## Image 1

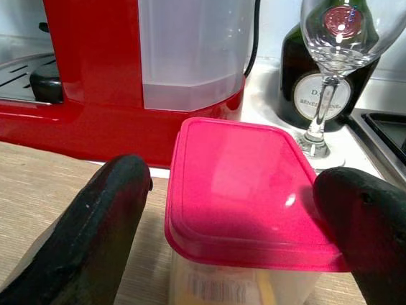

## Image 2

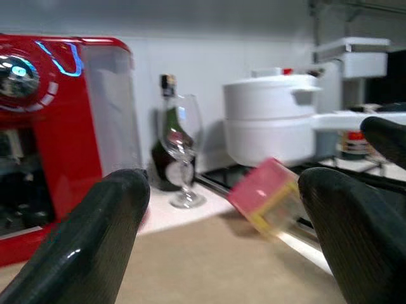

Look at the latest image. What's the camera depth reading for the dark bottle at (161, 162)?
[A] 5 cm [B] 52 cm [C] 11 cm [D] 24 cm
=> [B]
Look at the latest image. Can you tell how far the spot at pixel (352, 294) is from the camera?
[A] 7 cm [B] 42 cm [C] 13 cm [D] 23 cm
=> [A]
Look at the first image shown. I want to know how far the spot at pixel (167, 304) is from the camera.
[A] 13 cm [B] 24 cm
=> [A]
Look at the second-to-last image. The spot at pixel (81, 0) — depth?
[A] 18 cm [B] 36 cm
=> [A]
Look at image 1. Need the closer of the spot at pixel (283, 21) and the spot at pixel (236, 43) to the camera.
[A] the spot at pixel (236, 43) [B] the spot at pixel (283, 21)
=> [A]
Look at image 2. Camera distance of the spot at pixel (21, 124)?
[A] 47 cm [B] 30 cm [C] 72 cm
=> [B]
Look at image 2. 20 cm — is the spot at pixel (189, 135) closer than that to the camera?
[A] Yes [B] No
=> [B]
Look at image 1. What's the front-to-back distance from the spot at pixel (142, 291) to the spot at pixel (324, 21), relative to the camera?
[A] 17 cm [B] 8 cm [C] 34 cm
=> [B]
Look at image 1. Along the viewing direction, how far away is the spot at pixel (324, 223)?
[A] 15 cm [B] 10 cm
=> [B]
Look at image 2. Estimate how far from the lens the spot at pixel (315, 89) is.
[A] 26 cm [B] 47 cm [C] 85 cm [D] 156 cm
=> [B]
